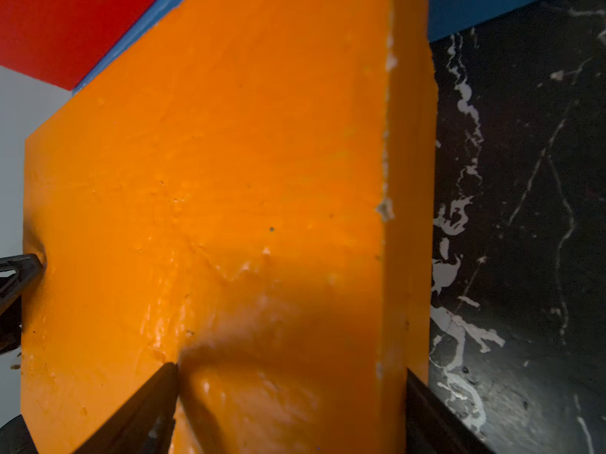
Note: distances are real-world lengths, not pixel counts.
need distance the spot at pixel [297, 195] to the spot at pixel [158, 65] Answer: 86 mm
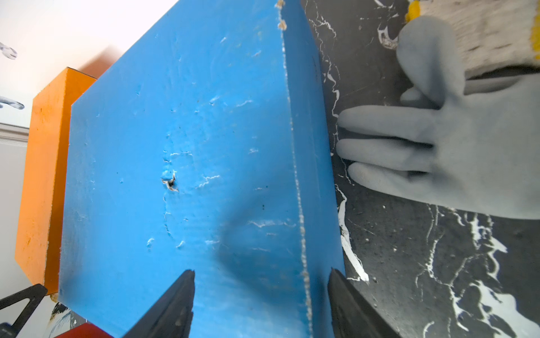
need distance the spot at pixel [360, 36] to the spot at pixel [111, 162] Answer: 274 mm
